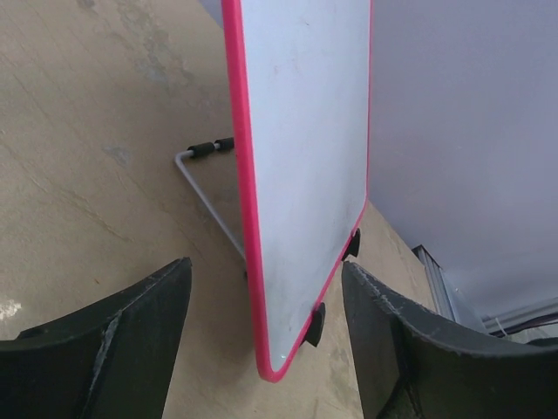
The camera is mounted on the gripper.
1. What's the depth to the surface at (x=258, y=17)?
The photo places the surface at (x=258, y=17) at a depth of 0.136 m.
2. depth from camera for the surface at (x=173, y=327)
Relative to the camera, the surface at (x=173, y=327) sits at a depth of 0.124 m.
3. I'd like to know how much farther the surface at (x=417, y=285) is than the surface at (x=43, y=162) from where the camera is.
The surface at (x=417, y=285) is more remote from the camera than the surface at (x=43, y=162) by 0.406 m.
4. For this image, determine the depth of the surface at (x=262, y=259).
Relative to the camera, the surface at (x=262, y=259) sits at a depth of 0.158 m.
5. Which one's further back, the surface at (x=228, y=253) or the surface at (x=153, y=404)?
Looking at the surface at (x=228, y=253) and the surface at (x=153, y=404), the one further back is the surface at (x=228, y=253).
6. Estimate the real-world distance between the surface at (x=262, y=259) and the surface at (x=258, y=17).
The straight-line distance between the surface at (x=262, y=259) and the surface at (x=258, y=17) is 0.103 m.
